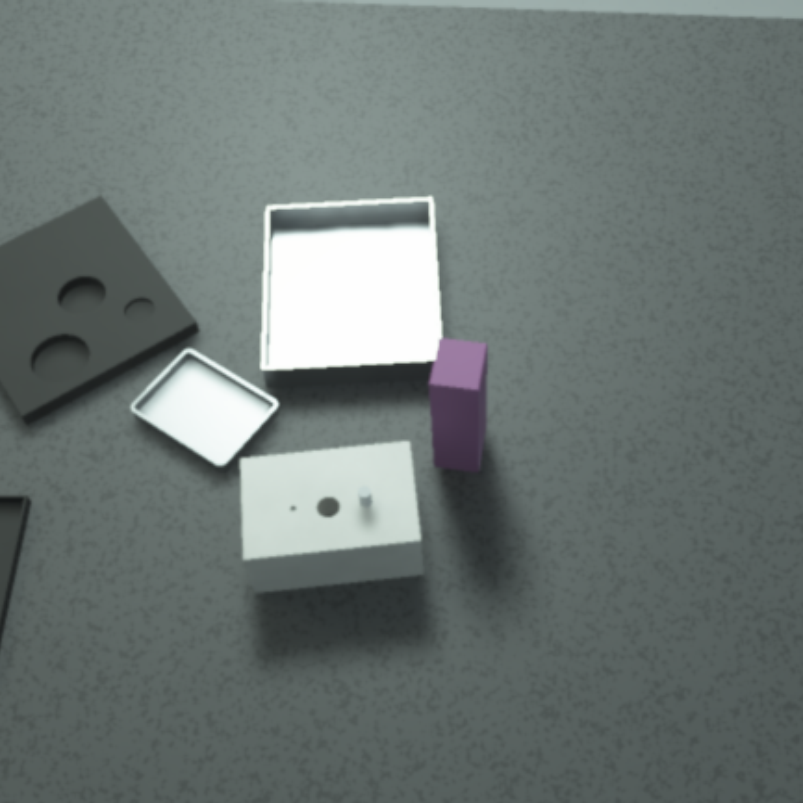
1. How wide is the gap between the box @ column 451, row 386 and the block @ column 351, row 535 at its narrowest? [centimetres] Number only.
1.6
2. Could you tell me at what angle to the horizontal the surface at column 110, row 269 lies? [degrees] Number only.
0
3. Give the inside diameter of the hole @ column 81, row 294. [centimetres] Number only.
3.5
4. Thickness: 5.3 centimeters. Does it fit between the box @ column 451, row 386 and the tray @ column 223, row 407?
Yep.
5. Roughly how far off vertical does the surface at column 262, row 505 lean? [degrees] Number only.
90
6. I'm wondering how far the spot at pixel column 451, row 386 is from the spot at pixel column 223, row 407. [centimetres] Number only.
19.6
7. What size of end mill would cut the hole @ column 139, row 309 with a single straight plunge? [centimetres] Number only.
2.2
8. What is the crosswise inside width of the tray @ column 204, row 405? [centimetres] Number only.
5.9
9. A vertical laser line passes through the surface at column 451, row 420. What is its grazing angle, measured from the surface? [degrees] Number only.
0
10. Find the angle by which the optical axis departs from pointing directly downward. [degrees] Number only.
34
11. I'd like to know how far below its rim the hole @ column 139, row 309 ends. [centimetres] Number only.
0.4
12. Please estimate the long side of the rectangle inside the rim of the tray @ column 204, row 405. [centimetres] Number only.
8.1
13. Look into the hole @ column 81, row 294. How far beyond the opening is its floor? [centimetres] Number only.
1.0
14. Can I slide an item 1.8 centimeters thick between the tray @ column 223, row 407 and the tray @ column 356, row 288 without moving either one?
Nope.
